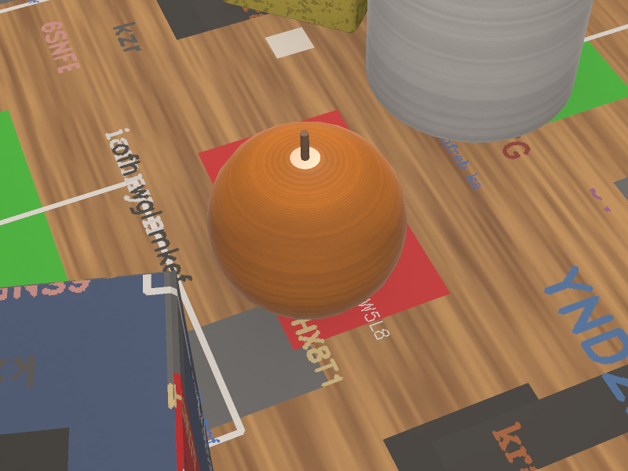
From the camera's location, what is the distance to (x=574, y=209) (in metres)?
0.378

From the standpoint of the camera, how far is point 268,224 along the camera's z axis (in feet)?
1.023

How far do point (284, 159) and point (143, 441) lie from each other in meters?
0.189

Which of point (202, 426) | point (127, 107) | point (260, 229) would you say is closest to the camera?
point (202, 426)

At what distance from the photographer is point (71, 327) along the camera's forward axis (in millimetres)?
146

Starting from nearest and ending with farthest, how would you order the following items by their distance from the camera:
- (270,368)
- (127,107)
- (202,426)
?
(202,426), (270,368), (127,107)

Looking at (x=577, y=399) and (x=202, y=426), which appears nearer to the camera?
(x=202, y=426)

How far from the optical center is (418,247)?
0.368 meters

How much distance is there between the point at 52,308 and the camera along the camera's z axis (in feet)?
0.484

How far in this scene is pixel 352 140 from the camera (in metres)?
0.327

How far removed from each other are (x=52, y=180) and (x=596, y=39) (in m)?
0.214

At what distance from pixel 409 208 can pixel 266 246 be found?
0.268 feet

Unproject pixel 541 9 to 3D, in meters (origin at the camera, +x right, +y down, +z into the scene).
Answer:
(0.073, -0.072, 0.353)

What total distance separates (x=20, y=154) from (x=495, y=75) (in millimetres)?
170

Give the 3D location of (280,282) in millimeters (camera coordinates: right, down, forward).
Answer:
(-10, 14, 317)

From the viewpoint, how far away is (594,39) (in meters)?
0.431

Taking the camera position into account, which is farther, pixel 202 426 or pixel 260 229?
pixel 260 229

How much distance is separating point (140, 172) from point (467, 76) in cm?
11.9

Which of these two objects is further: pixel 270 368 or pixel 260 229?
pixel 270 368

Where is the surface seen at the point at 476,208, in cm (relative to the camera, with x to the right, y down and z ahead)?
(5.5, -0.9, 37.9)

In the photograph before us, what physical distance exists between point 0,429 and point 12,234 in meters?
0.248

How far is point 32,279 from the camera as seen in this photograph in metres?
0.362

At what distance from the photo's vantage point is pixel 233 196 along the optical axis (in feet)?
1.048
